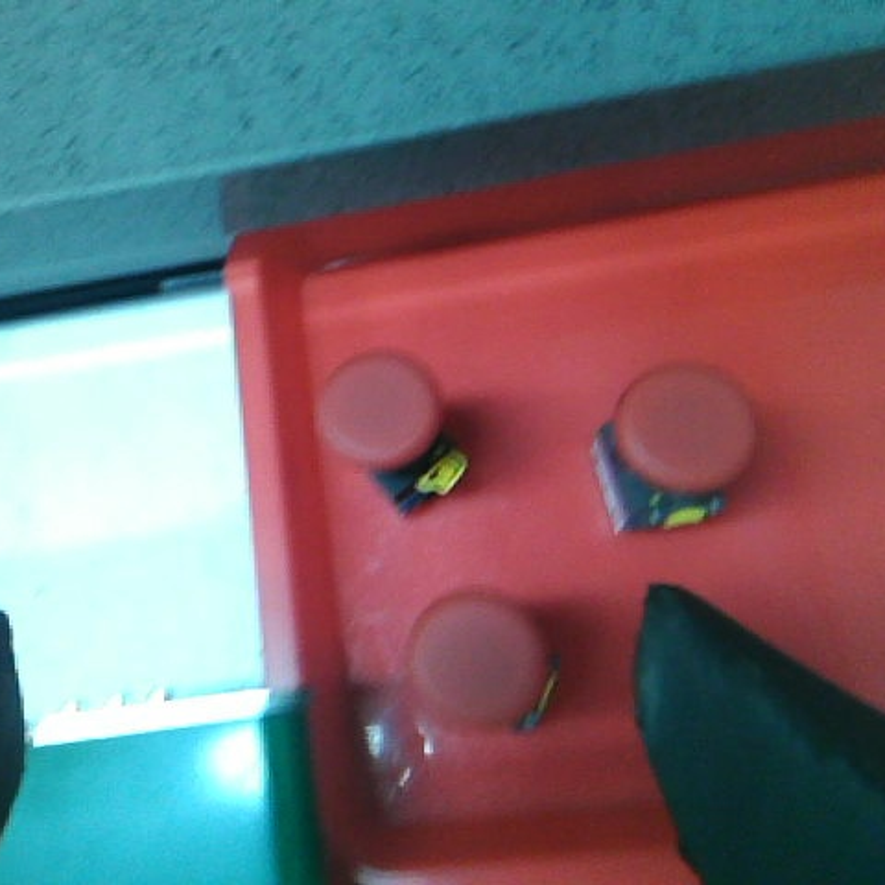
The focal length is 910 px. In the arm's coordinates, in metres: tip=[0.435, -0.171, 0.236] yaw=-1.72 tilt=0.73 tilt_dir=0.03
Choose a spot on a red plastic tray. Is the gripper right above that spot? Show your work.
Red plastic tray: at (535, 305)
Where the gripper would land: (423, 718)
Error right in the image ≈ 0.046 m
Error up in the image ≈ 0.151 m
Image right, in the arm's axes = (cos(yaw), sin(yaw)) = (cos(-1.72), sin(-1.72)) = (-0.149, -0.989)
Image up, in the arm's axes = (-sin(yaw), cos(yaw)) = (0.989, -0.149)
Move = error right × image right + error up × image up = 0.046 × (-0.149, -0.989) + 0.151 × (0.989, -0.149) = (0.142, -0.068) m
New position = tip + move = (0.435, -0.171) + (0.142, -0.068) = (0.577, -0.239) m
Distance to move = √(0.142² + (-0.068)²) = 0.157 m
Lined up (within 0.02 m)? 0.157 ≥ 0.02, so no
